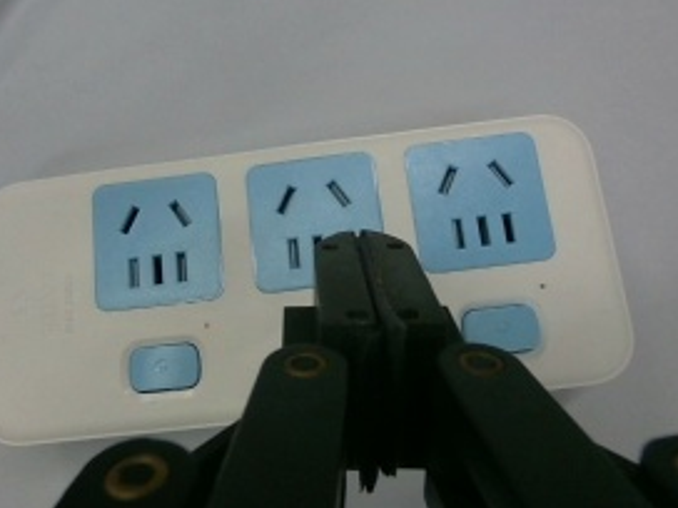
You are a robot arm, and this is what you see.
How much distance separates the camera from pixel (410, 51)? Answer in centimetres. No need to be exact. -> 18 cm
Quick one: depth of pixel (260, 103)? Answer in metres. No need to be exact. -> 0.18 m
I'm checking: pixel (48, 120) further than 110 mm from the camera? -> yes
